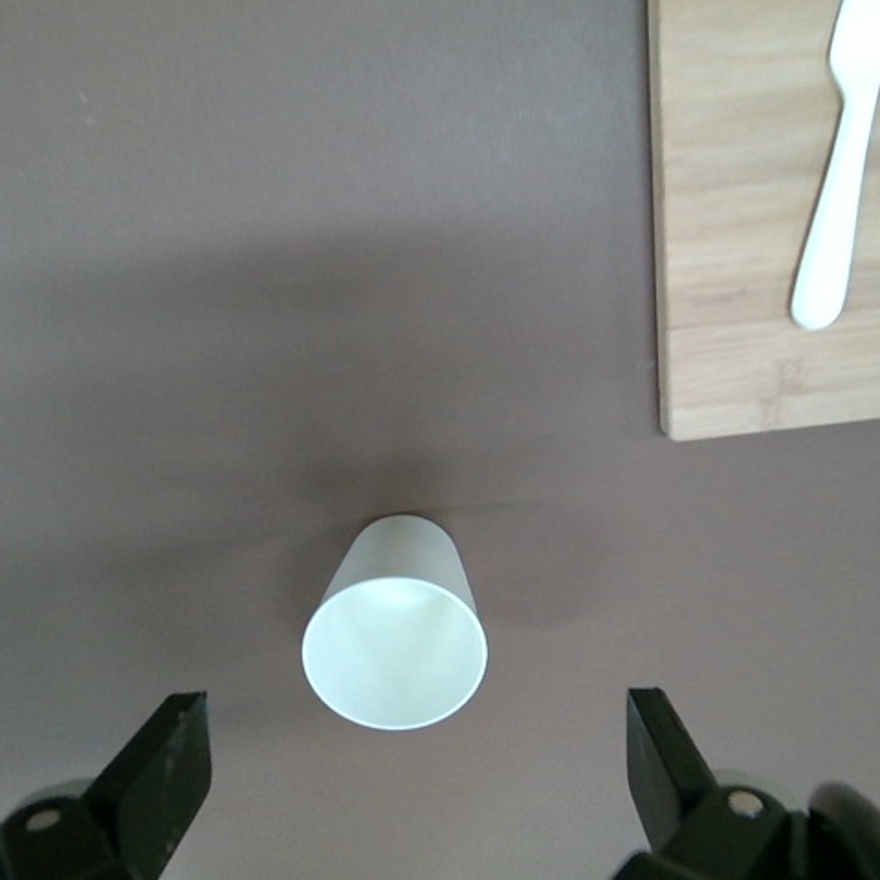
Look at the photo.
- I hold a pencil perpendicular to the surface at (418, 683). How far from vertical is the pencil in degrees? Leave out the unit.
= 72
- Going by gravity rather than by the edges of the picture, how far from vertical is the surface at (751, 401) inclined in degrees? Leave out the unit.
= 89
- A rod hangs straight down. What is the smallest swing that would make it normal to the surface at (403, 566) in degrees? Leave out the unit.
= 83
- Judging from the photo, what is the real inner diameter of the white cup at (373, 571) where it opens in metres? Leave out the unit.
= 0.07
